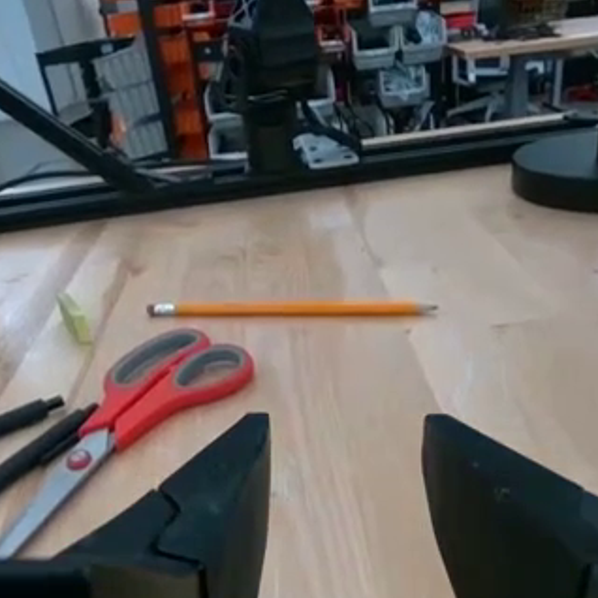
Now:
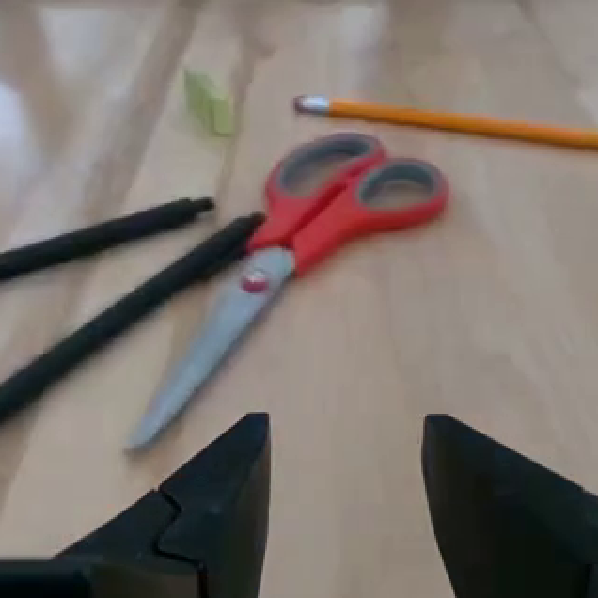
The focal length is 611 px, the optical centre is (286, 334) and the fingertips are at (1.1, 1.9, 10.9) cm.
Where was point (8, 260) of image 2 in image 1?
out of view
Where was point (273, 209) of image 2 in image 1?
[106, 399]
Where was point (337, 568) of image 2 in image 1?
out of view
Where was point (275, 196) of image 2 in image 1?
[110, 388]
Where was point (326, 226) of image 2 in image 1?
[145, 407]
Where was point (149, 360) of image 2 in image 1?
out of view
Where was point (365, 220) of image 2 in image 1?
[179, 398]
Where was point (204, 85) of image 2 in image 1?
[67, 306]
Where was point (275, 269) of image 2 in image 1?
[97, 448]
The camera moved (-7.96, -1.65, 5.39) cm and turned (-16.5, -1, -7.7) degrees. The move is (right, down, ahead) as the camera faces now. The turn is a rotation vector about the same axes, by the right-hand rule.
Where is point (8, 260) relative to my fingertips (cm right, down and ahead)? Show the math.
In image 1: out of view, so can't triangulate
Depth ~ 23.9 cm
Right of the camera = (x - centre x) * depth / focal length = (8 - 286) * 23.9 / 611 = -10.9 cm
Down from the camera = (y - centre y) * depth / focal length = (260 - 334) * 23.9 / 611 = -2.9 cm
Offset = (right, down, depth) - fingertips = (-10.9, -2.9, 23.9) - (1.1, 1.9, 10.9) = (-12.0, -4.8, 13.0) cm
Would the fingertips close on that exact spot? no
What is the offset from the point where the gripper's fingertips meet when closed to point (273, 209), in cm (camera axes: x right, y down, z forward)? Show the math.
In image 1: (106, 399)
Lens distortion: small
Without the rotation = (106, 399) rotated by (16.5, 1, 7.7) degrees = (119, 198)
Parallax in x = 119 - 273 = -154 px
Pixels from centre = 119 - 286 = -167 px
Depth = (focal length * move right - pixels from centre * move ahead) / parallax = (611 * (-7.96) - (-167) * 5.39) / (-154) = (-4863.56 - (-900.13)) / (-154) = -3963.43 / (-154) = 25.7 cm
Right of the camera = (x - centre x) * depth / focal length = (273 - 286) * 25.7 / 611 = -0.5 cm
Down from the camera = (y - centre y) * depth / focal length = (209 - 334) * 25.7 / 611 = -5.3 cm
Offset = (right, down, depth) - fingertips = (-0.5, -5.3, 25.7) - (1.1, 1.9, 10.9) = (-1.6, -7.2, 14.8) cm
Would the fingertips close on that exact spot? no
